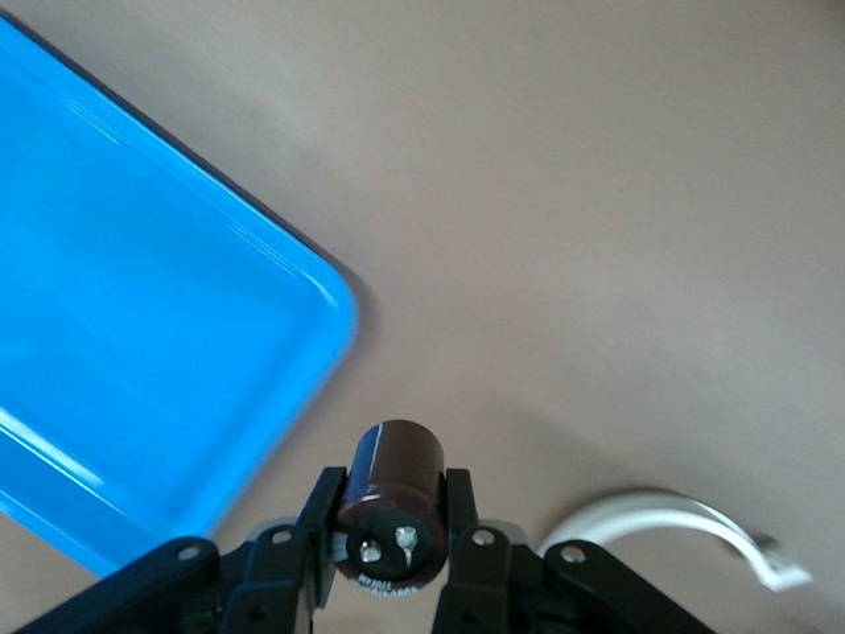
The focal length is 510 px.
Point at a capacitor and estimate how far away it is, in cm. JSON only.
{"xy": [394, 495], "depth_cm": 12.7}
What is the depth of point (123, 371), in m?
0.34
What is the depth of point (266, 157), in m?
0.32
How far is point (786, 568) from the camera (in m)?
0.33
